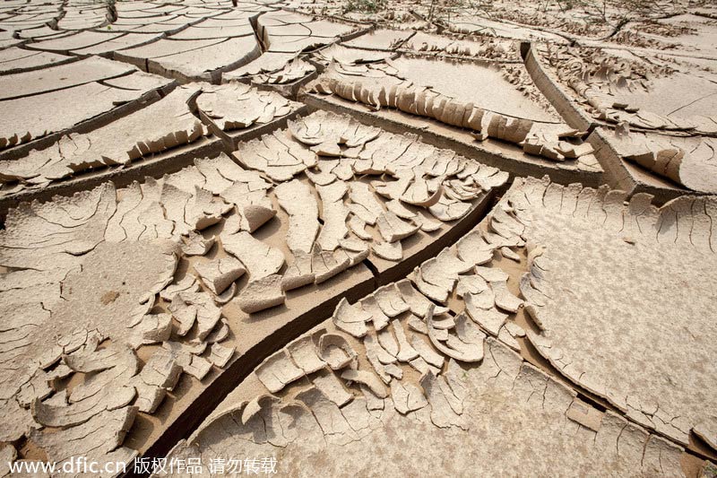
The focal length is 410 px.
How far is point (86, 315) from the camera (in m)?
0.597
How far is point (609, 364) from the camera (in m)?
0.560
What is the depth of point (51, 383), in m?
0.508
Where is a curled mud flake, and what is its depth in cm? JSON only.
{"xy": [91, 438], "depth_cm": 46.0}
